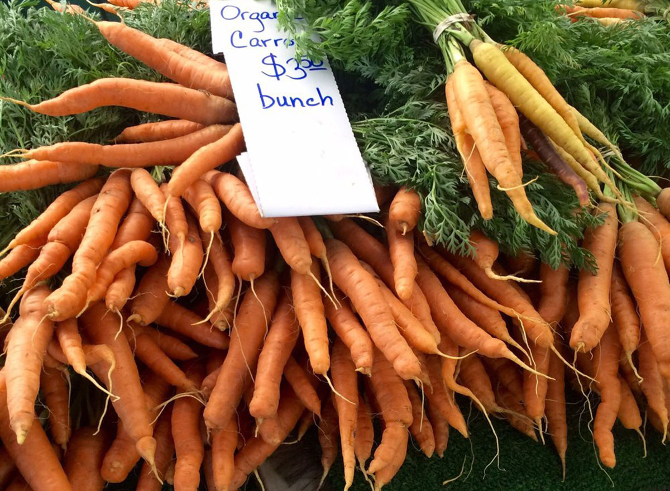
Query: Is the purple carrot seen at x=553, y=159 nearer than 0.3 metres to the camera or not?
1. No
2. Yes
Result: 1
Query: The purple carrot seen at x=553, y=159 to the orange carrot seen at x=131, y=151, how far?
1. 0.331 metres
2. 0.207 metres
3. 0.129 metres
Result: 1
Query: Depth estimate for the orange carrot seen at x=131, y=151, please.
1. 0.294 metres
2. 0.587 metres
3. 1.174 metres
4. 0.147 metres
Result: 2
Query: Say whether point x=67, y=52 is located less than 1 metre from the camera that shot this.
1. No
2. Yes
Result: 2
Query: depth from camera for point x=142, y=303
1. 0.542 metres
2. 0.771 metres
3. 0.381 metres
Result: 1
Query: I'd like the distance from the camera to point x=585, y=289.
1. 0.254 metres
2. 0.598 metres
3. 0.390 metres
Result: 2
